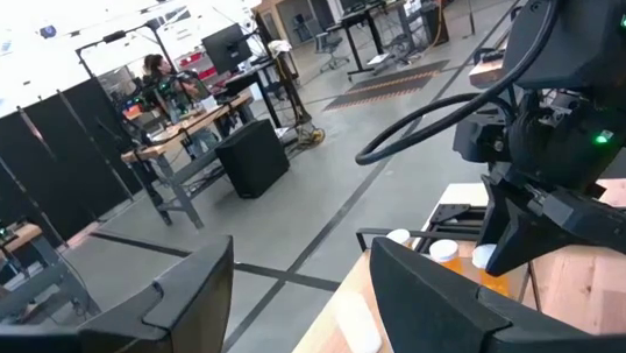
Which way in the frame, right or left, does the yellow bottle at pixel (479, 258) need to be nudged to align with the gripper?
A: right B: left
B
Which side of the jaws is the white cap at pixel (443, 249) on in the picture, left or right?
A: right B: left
A
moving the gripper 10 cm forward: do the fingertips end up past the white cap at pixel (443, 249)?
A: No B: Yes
A
